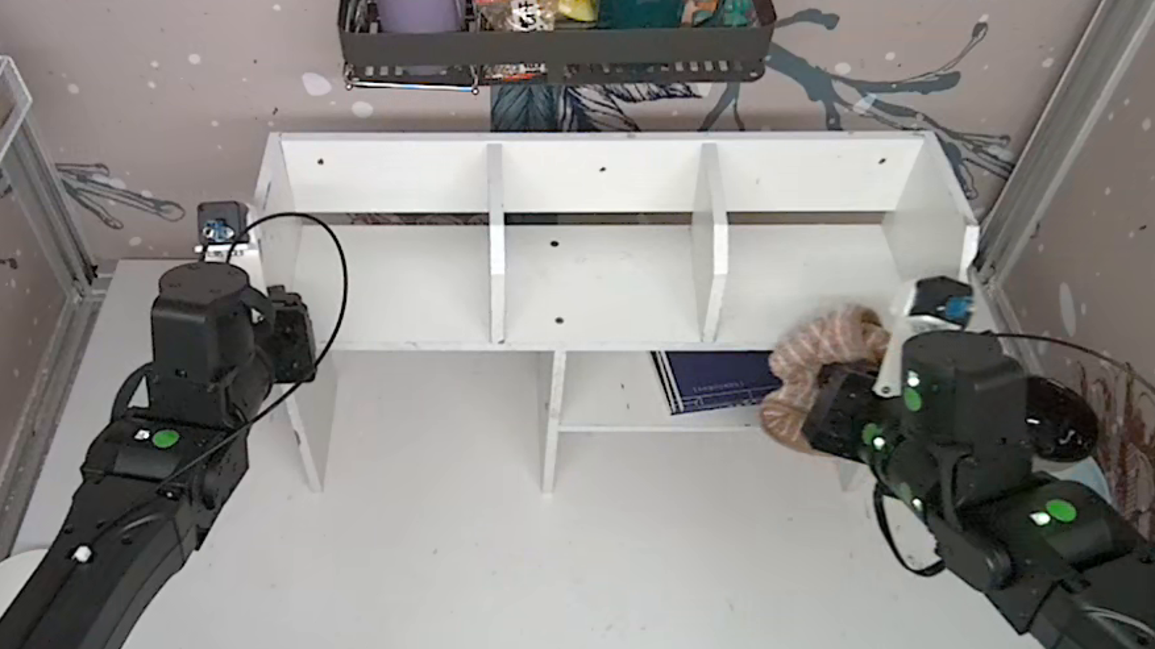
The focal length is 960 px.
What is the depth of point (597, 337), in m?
0.832
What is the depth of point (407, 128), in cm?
116.6
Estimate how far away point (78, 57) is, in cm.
105.3
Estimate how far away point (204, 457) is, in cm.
57.4
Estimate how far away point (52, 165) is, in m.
1.150
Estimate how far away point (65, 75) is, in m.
1.074
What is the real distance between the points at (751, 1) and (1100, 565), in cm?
58.8
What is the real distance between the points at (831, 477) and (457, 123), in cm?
59.2
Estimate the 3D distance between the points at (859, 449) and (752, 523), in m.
0.316
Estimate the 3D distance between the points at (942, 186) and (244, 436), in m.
0.596
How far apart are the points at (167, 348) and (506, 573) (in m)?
0.480
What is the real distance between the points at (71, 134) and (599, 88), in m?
0.619
